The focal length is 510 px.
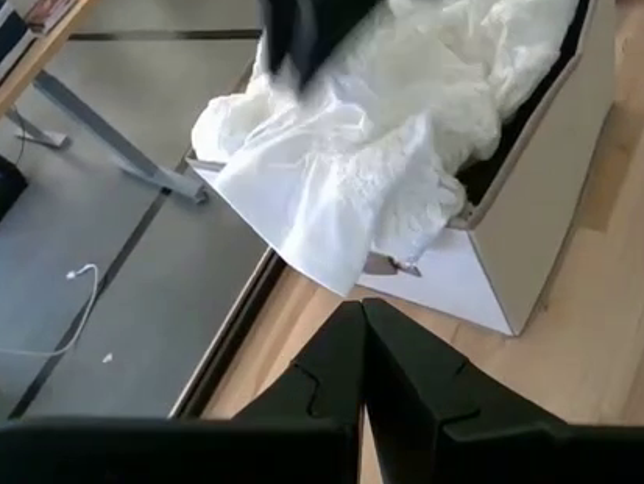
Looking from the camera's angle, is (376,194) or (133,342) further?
(133,342)

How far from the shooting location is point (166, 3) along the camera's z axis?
10.104 ft

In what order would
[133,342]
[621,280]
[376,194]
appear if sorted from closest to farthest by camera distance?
[376,194] < [621,280] < [133,342]

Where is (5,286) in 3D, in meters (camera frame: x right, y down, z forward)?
(-1.497, 0.210, 2.336)

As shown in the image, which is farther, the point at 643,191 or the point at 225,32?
the point at 225,32

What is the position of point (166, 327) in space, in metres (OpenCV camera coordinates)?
(-0.544, 0.296, 1.749)

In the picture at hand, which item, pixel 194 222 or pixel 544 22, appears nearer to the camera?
pixel 544 22

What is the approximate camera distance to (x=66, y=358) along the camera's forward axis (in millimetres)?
1896

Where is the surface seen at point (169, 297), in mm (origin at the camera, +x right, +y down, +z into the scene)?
(-552, 199, 1809)

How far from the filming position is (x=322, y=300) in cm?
57.6

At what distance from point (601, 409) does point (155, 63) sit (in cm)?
283.8

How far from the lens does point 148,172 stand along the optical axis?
2082 mm

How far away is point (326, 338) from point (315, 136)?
0.24m

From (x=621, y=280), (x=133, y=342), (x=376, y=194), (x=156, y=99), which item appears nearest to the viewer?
(x=376, y=194)

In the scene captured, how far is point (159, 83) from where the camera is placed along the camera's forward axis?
2.60m

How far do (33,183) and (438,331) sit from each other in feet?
9.23

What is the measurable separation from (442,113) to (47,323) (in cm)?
216.1

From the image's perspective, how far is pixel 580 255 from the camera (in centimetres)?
47.6

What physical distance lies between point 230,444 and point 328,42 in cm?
29.1

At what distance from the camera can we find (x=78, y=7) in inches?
55.99

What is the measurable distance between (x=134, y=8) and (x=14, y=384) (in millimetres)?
2454

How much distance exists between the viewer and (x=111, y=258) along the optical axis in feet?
6.80

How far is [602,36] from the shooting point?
1.407 feet
